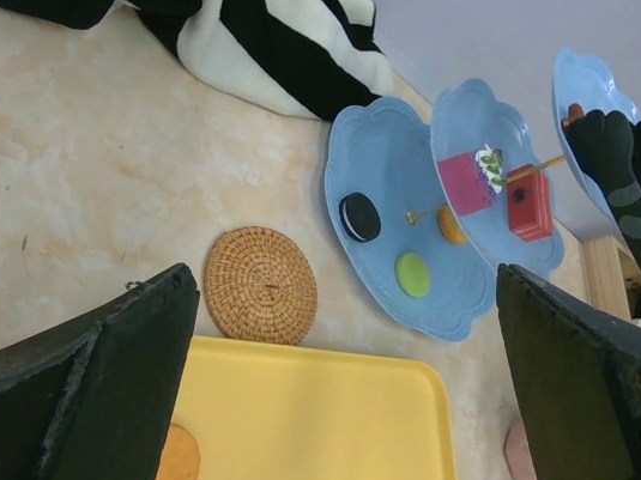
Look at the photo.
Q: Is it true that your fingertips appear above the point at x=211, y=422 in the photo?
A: yep
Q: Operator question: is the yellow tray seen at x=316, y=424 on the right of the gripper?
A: nope
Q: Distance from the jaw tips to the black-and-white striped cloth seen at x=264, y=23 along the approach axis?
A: 30.6 cm
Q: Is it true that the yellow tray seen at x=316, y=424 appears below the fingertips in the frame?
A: yep
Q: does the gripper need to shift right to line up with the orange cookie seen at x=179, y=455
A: nope
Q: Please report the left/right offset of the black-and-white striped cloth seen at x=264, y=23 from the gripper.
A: 6.7 cm to the left
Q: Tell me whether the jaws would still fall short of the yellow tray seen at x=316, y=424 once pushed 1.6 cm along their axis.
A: yep
